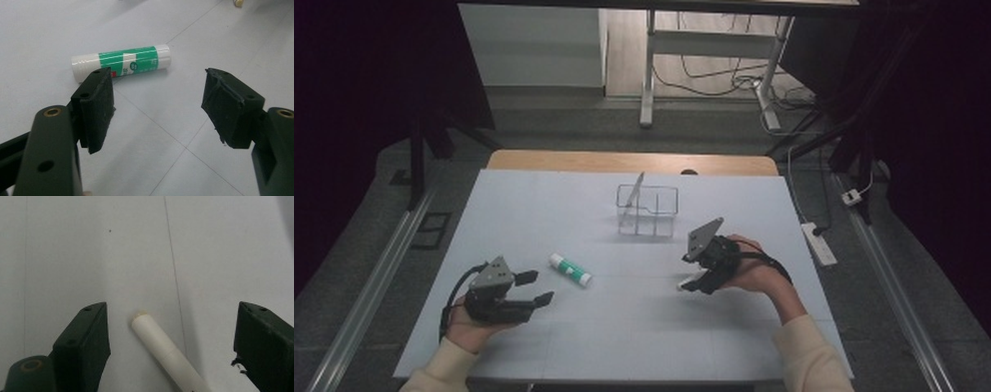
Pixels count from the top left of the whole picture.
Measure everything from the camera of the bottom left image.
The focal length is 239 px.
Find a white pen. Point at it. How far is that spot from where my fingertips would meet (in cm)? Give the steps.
Where the fingertips would meet: pixel (169, 320), depth: about 11.2 cm
White pen: pixel (177, 365), depth: about 12.8 cm
Ahead = object depth - fingertip depth = 12.8 - 11.2 = 1.6 cm
Right of the fingertips: about 0.5 cm
Down from the fingertips: about 2.5 cm
Total distance = sqrt(ahead^2 + right^2 + down^2) = sqrt(1.6^2 + 0.5^2 + 2.5^2) = 3.0 cm
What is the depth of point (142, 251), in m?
0.153
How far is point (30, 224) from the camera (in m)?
0.151
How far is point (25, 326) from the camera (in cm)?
13.7
